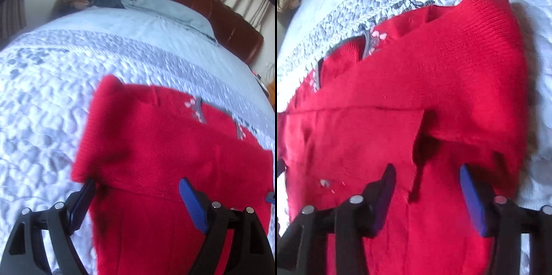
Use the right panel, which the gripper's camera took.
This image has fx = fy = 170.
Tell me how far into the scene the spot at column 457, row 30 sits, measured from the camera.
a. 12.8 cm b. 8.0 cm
a.
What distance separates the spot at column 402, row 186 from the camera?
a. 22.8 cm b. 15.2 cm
b.
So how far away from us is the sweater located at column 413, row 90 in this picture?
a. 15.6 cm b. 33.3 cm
a.
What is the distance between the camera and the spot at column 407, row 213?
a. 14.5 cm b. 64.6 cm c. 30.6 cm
a.
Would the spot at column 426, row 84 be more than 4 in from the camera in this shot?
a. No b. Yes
b.
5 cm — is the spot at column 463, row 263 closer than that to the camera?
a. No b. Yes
a.
